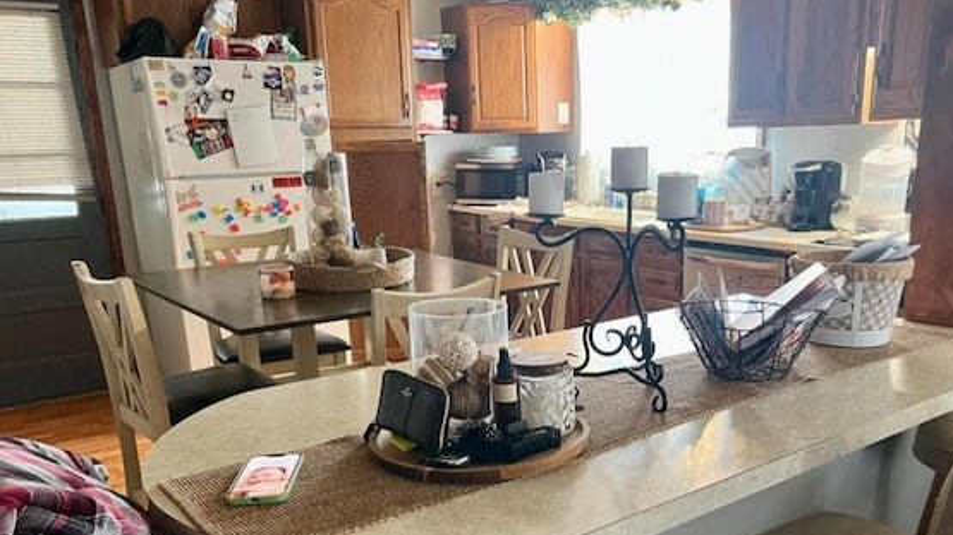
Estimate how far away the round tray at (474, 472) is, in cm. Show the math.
Edge pixels: (365, 446), (590, 438)
Actual span ≈ 31.3 cm
Apparent span = √((590 − 365)² + (446 − 438)²) = 225 px
Focal length ≈ 850 px
Distance from the camera = focal length × actual span ÷ apparent span = 850 × 31.3 ÷ 225 = 118.2 cm
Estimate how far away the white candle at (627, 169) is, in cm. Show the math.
Edge pixels: (629, 146), (629, 193)
Actual span ≈ 8.4 cm
Apparent span = 193 − 146 = 47 px
Distance from the camera = focal length × actual span ÷ apparent span = 850 × 8.4 ÷ 47 = 151.9 cm
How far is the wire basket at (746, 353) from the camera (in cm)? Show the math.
Edge pixels: (678, 308), (816, 325)
Actual span ≈ 25.6 cm
Apparent span = √((816 − 678)² + (325 − 308)²) = 139 px
Distance from the camera = focal length × actual span ÷ apparent span = 850 × 25.6 ÷ 139 = 156.5 cm
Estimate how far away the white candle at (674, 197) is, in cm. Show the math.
Edge pixels: (677, 171), (677, 222)
Actual span ≈ 9.0 cm
Apparent span = 222 − 171 = 51 px
Distance from the camera = focal length × actual span ÷ apparent span = 850 × 9.0 ÷ 51 = 150.0 cm
